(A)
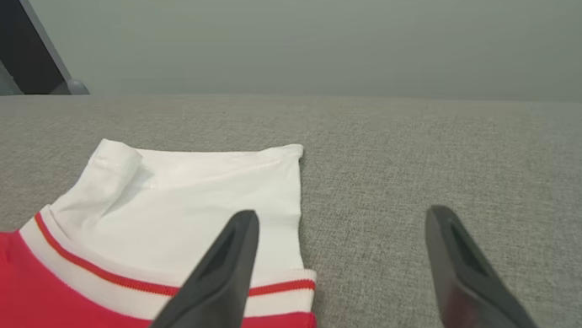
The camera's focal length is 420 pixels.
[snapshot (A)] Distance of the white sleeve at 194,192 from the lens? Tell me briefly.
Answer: Maybe 23.9 cm.
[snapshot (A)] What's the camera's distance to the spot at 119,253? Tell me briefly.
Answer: Estimated at 21.1 cm.
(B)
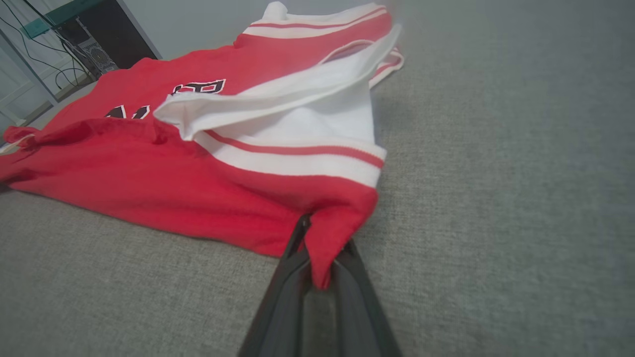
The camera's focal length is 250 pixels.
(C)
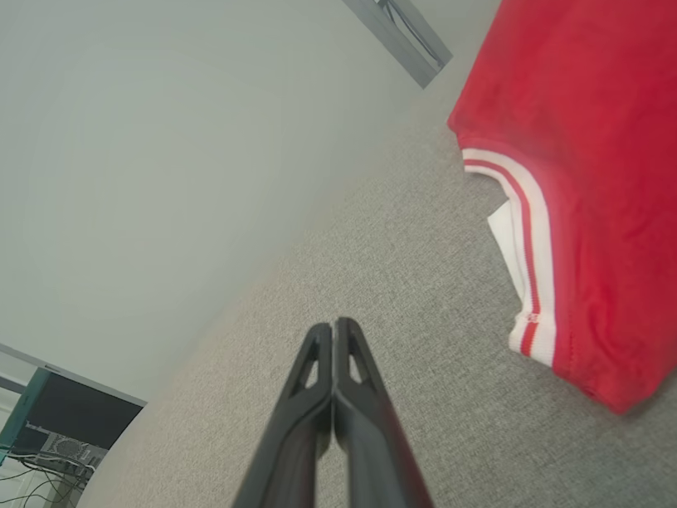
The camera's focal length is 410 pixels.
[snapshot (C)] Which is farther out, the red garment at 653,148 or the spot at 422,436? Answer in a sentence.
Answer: It would be the spot at 422,436.
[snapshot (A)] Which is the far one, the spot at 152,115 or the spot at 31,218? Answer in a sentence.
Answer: The spot at 152,115 is the farther one.
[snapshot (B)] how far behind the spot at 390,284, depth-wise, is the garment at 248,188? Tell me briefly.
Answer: Looks like 2.7 cm.
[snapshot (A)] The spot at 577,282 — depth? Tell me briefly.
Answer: Estimated at 15.6 cm.
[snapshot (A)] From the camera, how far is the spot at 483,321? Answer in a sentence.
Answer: I'd estimate 7.3 cm.
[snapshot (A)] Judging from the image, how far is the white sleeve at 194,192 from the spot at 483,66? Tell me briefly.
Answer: 41.1 cm
